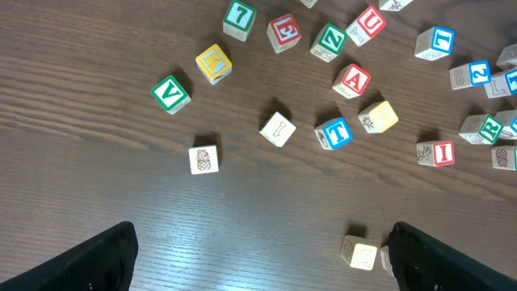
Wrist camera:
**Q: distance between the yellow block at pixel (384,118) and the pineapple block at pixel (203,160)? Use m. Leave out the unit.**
0.224

